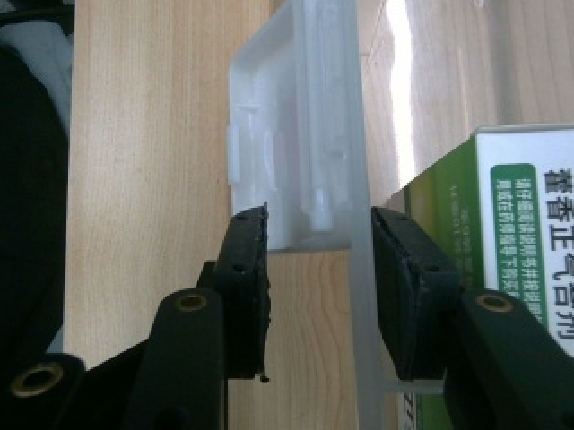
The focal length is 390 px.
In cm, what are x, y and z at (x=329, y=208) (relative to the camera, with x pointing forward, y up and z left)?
(7.0, 0.1, -0.8)

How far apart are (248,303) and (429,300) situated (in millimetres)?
34

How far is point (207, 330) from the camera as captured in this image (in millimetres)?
64

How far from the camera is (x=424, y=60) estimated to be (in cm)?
18.2

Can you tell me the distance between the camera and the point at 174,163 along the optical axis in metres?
0.18

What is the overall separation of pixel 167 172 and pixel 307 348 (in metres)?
0.10

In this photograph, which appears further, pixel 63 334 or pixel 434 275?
pixel 63 334

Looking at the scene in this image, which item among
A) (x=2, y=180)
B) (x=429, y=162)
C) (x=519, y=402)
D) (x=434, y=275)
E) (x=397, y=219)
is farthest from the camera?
(x=2, y=180)

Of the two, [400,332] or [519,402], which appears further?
[400,332]

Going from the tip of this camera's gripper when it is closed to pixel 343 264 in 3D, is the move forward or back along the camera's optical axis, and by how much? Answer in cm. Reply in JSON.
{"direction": "forward", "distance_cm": 6.1}

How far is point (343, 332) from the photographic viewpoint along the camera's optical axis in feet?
0.56

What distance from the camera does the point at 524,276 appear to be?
78mm

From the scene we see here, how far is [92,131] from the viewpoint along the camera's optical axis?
0.19 meters

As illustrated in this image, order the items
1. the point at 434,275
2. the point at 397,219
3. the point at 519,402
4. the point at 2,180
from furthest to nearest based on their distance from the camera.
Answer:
the point at 2,180
the point at 397,219
the point at 434,275
the point at 519,402

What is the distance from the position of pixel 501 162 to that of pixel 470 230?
16 millimetres

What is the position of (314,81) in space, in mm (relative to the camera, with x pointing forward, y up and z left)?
(73, 25, -5)

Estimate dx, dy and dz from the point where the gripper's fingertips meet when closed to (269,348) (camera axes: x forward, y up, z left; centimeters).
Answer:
(5.9, -5.0, 1.6)

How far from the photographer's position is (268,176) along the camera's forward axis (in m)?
0.10

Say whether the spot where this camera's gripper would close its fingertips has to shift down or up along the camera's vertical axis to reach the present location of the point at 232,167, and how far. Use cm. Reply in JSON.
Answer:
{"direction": "up", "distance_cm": 2.2}

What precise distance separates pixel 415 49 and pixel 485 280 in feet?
0.47

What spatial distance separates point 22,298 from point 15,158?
0.09m

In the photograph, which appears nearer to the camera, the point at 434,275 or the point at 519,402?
the point at 519,402

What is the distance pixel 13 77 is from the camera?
0.25 metres

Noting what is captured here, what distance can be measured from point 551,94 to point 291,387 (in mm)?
175

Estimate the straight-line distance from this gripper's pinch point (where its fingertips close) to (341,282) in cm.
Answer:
6.5

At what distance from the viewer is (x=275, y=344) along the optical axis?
0.562 feet

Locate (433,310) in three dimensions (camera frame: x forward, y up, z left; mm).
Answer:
(70, -17, -26)
